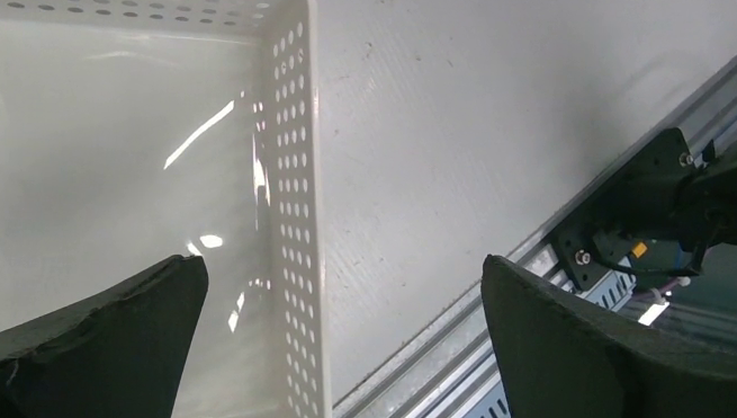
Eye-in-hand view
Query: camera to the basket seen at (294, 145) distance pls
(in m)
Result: 0.295
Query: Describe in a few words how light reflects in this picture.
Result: Bright glare on shiny plastic
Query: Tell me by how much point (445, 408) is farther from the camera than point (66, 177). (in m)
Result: 0.124
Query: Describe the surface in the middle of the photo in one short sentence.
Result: It is a flat, pale grey surface with some scuffs and specks.
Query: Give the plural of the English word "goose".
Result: Geese
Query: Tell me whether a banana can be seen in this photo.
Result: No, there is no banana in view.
